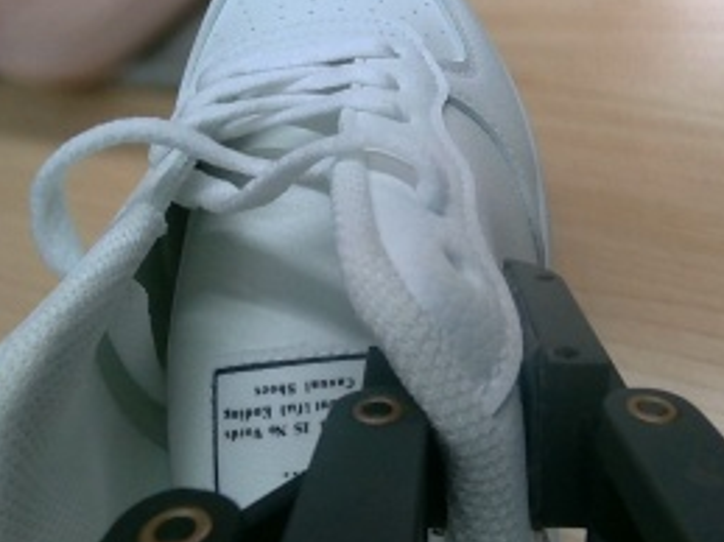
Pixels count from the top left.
How far is the collar seen at (451, 347) to point (311, 370)? I need it in meters.
Answer:
0.04 m
please estimate depth for the collar seen at (451, 347)
(A) 0.08 m
(B) 0.14 m
(C) 0.04 m
(D) 0.25 m
Answer:
A
which one is more distant point (127, 74) or point (311, 370)
(A) point (311, 370)
(B) point (127, 74)
Answer:
B
